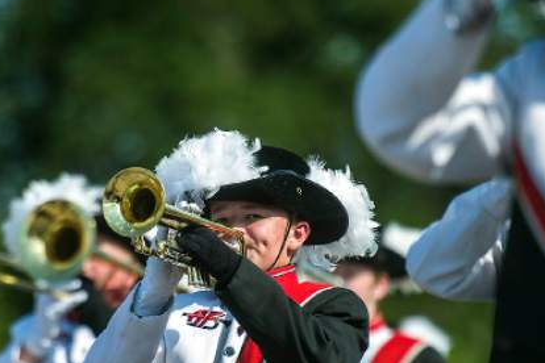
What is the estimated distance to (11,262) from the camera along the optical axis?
16138mm

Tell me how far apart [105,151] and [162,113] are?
1.07m

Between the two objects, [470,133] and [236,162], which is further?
[236,162]

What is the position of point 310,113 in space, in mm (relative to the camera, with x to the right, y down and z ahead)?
(519, -937, 52626)

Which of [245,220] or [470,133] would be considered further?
[245,220]

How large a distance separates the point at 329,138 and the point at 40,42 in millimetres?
4506

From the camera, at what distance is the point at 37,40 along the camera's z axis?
54.1 m

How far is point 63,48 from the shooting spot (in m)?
54.8

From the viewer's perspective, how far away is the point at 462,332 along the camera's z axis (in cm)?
4617

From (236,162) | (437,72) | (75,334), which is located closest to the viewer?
(437,72)

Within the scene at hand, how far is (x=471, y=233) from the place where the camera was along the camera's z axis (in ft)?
32.0

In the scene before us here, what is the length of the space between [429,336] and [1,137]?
32825 millimetres

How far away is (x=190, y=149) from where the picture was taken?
40.8 feet

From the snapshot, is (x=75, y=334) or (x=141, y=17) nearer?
(x=75, y=334)

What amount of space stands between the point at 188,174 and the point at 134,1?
42592 mm

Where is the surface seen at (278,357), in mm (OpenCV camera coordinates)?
(17, 514, 11113)

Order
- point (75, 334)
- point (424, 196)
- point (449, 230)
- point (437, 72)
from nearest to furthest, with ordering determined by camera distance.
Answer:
1. point (437, 72)
2. point (449, 230)
3. point (75, 334)
4. point (424, 196)

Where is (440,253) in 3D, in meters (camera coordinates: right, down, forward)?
(0.44, 0.19, 9.94)

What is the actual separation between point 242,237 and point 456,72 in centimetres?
440

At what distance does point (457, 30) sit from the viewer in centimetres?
775

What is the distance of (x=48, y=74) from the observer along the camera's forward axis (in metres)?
55.1

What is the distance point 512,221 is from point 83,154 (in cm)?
4369

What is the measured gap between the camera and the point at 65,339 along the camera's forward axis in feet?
52.9
